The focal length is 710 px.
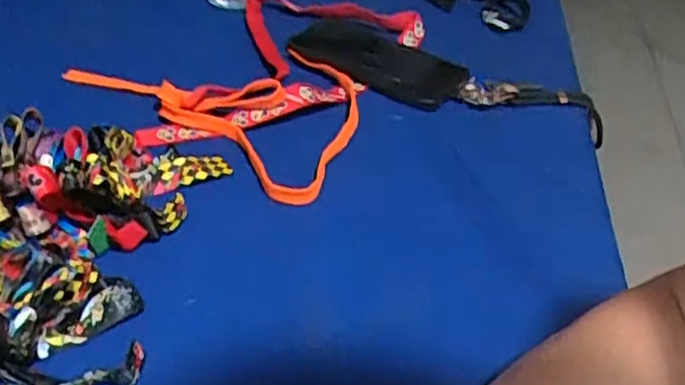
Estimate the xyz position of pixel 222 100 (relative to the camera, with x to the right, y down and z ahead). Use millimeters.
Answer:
(-98, -75, 581)

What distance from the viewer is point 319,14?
751 mm

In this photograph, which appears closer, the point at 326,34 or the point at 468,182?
the point at 468,182

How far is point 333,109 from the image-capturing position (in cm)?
60.6

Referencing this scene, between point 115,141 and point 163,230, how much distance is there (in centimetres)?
8.3

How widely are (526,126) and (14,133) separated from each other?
16.41 inches

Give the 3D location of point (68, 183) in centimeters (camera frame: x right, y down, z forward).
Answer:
(-16.8, -0.5, 43.3)

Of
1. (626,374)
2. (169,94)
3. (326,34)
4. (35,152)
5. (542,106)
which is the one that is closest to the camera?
(626,374)

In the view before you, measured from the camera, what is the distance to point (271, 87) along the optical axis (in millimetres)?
571

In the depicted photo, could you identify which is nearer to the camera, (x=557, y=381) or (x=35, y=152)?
(x=557, y=381)

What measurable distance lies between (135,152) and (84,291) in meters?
0.127

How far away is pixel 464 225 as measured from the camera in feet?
1.943

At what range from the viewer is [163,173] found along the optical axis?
50.3 centimetres

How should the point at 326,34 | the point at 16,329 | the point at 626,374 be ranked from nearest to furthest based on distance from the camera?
the point at 626,374 → the point at 16,329 → the point at 326,34

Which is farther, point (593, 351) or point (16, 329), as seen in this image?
point (16, 329)

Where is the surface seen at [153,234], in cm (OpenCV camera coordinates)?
(-12.2, 2.7, 45.5)

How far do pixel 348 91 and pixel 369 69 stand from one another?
31.5 cm

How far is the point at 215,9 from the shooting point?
0.764m

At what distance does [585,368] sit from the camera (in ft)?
1.000

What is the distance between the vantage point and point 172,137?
0.547 meters

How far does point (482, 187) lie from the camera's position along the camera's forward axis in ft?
1.956

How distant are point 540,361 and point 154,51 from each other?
657 millimetres

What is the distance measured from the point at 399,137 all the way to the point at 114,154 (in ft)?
0.770
